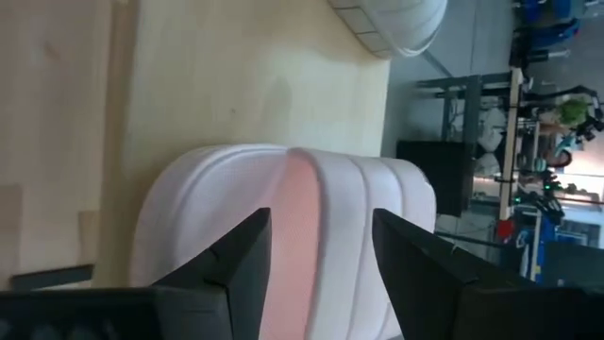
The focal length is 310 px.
Along where the gripper points, the separation between its tips and the pink slide is 21 mm.
In the left-right direction, the pink slide is displaced from the claw by 17 mm to the left.
The vertical component of the pink slide's offset from the gripper axis, in the wrist image, is 9 mm up.
